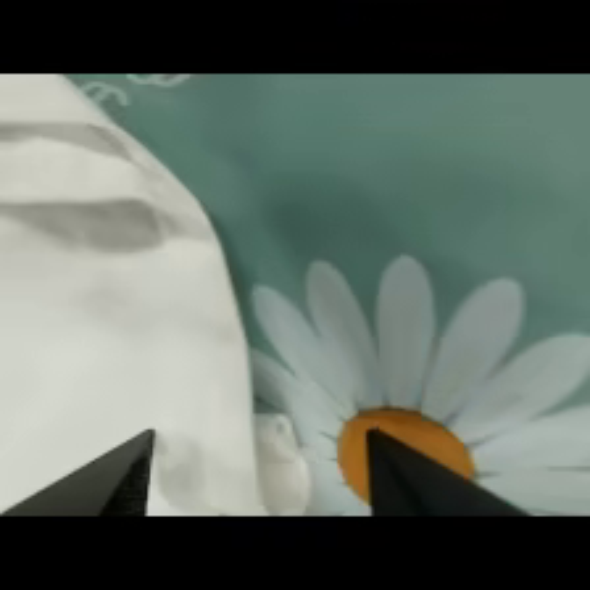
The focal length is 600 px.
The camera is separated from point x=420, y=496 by 15.2 centimeters.
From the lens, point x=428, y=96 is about 12.7 centimeters away.
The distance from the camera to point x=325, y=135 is 13.9 centimeters.
